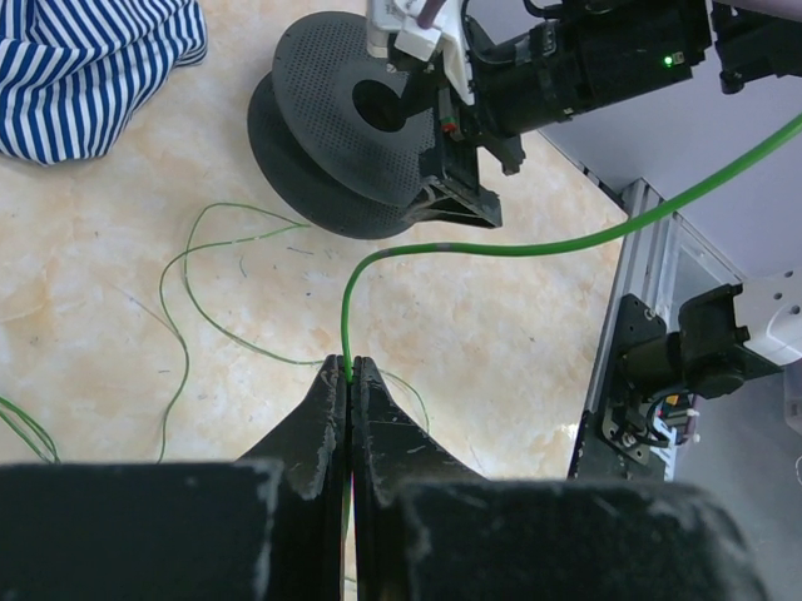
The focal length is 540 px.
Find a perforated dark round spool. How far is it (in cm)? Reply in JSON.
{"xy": [347, 213], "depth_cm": 46.0}
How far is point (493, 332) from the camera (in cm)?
53.4
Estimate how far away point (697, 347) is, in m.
0.501
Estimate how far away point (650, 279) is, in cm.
68.9
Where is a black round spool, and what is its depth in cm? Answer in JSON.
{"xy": [336, 147], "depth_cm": 43.0}
